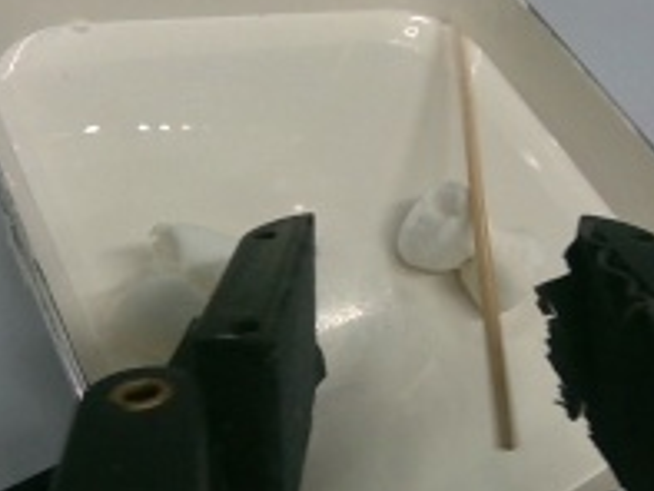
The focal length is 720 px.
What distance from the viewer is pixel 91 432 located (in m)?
0.065

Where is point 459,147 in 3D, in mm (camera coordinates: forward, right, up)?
(183, 34, 25)

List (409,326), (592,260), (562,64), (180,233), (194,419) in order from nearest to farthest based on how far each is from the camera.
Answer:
(194,419), (592,260), (180,233), (409,326), (562,64)

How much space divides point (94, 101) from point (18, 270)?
0.043m

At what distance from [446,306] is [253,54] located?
7.8 centimetres

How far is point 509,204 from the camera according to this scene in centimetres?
17.6

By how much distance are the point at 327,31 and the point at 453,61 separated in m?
0.038

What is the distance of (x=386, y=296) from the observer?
14.7 cm

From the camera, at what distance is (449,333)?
0.480 feet

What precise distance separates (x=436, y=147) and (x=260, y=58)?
0.159ft

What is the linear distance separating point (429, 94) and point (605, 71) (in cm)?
8.2

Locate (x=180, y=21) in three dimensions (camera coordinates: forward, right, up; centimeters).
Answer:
(17.5, -3.4, 5.3)

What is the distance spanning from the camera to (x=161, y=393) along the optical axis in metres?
0.070

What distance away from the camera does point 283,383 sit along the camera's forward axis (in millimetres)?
77

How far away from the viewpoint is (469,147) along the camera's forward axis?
0.600ft

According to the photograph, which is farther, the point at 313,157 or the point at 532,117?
the point at 532,117

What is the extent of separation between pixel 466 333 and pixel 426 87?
76 millimetres

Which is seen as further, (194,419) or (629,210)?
(629,210)

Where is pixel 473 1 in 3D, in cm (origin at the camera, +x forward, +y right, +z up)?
(20.8, 4.3, 7.1)

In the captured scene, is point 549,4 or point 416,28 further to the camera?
point 549,4

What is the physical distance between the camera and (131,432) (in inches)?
2.54

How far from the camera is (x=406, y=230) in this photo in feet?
0.490

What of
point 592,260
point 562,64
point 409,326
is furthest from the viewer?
point 562,64
